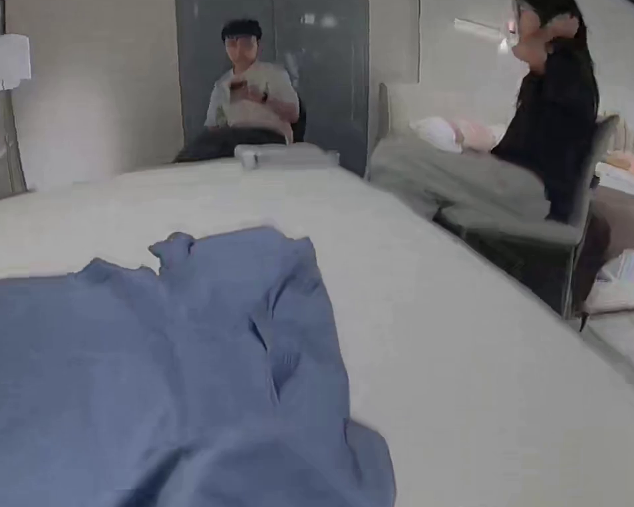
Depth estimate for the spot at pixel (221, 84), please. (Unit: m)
1.949 meters
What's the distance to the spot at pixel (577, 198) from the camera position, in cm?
98.9 centimeters
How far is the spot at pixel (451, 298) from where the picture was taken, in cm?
40.9 centimeters
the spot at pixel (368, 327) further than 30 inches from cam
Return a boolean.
False
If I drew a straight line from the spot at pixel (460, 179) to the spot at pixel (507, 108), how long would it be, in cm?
263.0 centimeters
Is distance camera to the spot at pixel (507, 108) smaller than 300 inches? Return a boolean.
True
